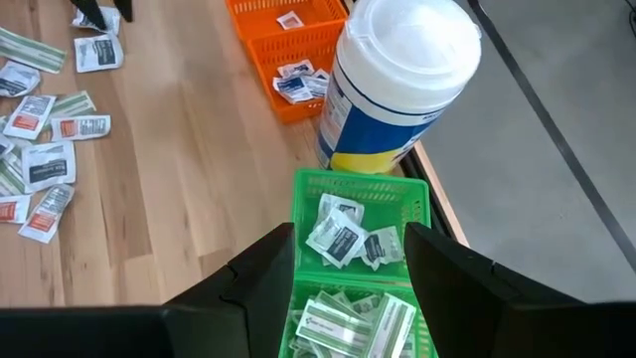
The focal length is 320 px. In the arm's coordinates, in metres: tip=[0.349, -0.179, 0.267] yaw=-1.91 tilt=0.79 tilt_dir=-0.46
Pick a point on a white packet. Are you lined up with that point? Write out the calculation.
White packet: pixel (38, 229)
Spot straight below the gripper: (304, 291)
Gap right in the picture ≈ -0.286 m
Gap up in the picture ≈ 0.059 m
Picture right, in the arm's axes = (cos(yaw), sin(yaw)) = (cos(-1.91), sin(-1.91)) = (-0.333, -0.943)
Picture up, in the arm's axes = (-sin(yaw), cos(yaw)) = (0.943, -0.333)
Move = gap right × picture right + gap up × picture up = -0.286 × (-0.333, -0.943) + 0.059 × (0.943, -0.333) = (0.151, 0.250) m
Target = tip + move = (0.349, -0.179) + (0.151, 0.250) = (0.500, 0.071) m
Distance to move = √(0.151² + 0.250²) = 0.292 m
Lined up (within 0.02 m)? 0.292 ≥ 0.02, so no
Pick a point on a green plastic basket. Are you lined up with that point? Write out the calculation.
Green plastic basket: pixel (392, 195)
Spot straight below the gripper: (304, 291)
Gap right in the picture ≈ 0.104 m
Gap up in the picture ≈ 0.113 m
Picture right, in the arm's axes = (cos(yaw), sin(yaw)) = (cos(-1.91), sin(-1.91)) = (-0.333, -0.943)
Picture up, in the arm's axes = (-sin(yaw), cos(yaw)) = (0.943, -0.333)
Move = gap right × picture right + gap up × picture up = 0.104 × (-0.333, -0.943) + 0.113 × (0.943, -0.333) = (0.072, -0.136) m
Target = tip + move = (0.349, -0.179) + (0.072, -0.136) = (0.421, -0.315) m
Distance to move = √(0.072² + (-0.136)²) = 0.154 m
Lined up (within 0.02 m)? 0.154 ≥ 0.02, so no
